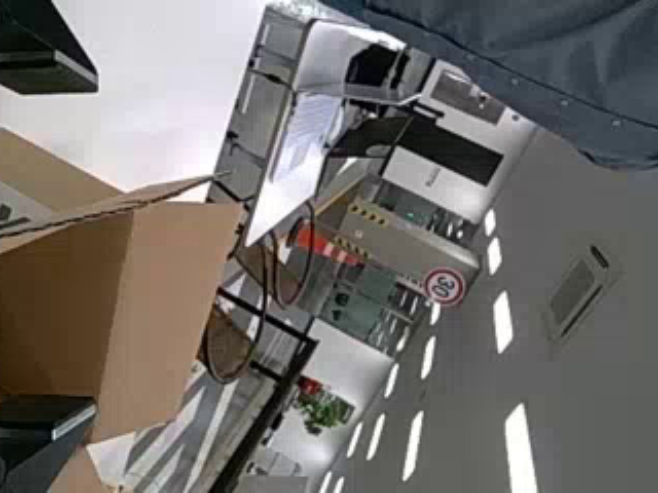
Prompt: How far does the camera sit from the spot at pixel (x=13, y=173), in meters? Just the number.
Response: 0.235

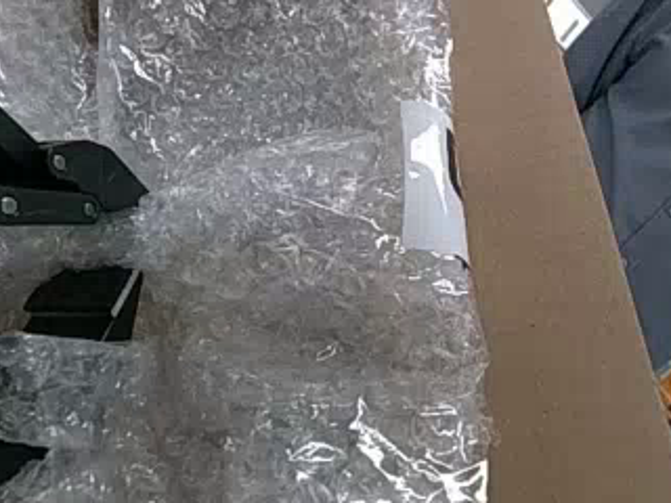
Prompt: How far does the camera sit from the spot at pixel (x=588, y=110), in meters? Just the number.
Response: 0.689

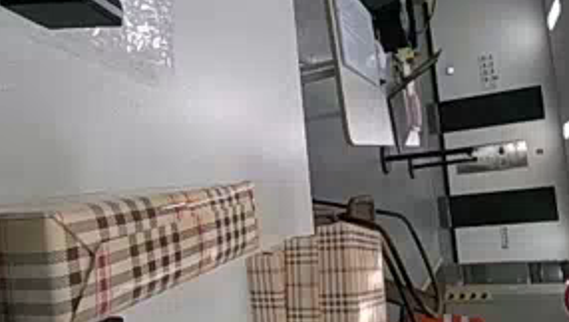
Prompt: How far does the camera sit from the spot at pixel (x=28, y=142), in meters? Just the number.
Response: 0.220

